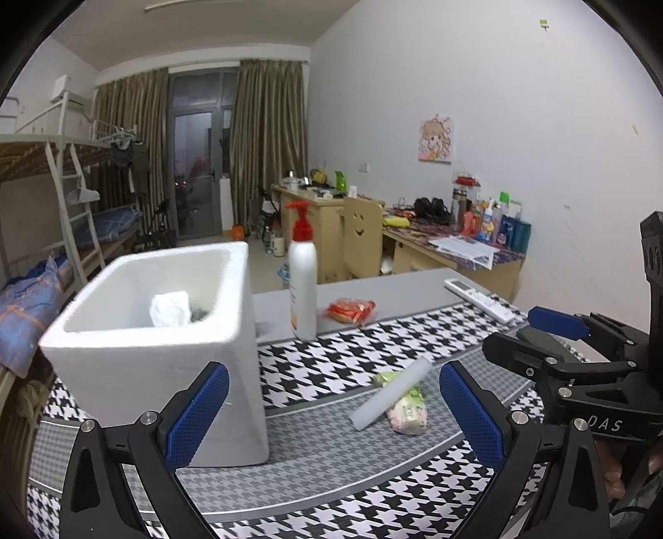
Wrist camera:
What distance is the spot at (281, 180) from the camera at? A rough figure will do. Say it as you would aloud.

three hundred twelve centimetres

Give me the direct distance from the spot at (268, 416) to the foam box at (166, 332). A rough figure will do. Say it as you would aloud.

seventeen centimetres

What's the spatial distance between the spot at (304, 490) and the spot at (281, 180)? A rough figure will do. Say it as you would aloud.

three hundred forty-two centimetres

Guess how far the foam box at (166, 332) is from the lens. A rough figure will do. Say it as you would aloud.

twelve centimetres

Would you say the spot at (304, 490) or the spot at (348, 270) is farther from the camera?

the spot at (348, 270)

